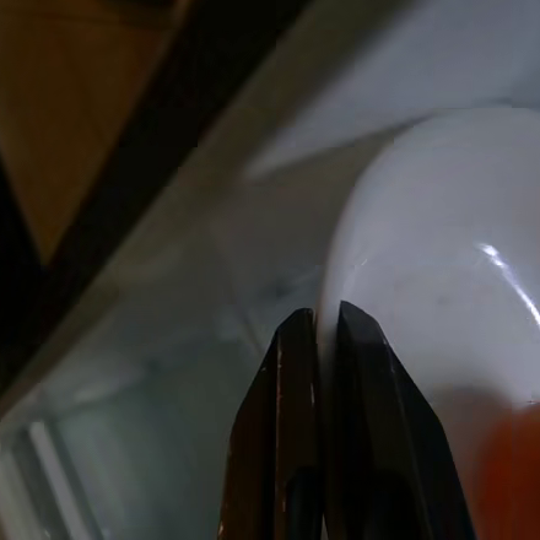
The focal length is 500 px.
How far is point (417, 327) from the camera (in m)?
0.14
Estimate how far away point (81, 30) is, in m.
0.84
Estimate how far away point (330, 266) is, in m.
0.09
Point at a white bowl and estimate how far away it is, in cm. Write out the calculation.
Location: (501, 239)
Edges: (493, 108), (493, 420)
Size in the image = 420 - 108 = 312 px
True size: about 9.1 cm
Depth = focal length * true size / size in the image = 500 * 9.1 / 312 = 14.6 cm
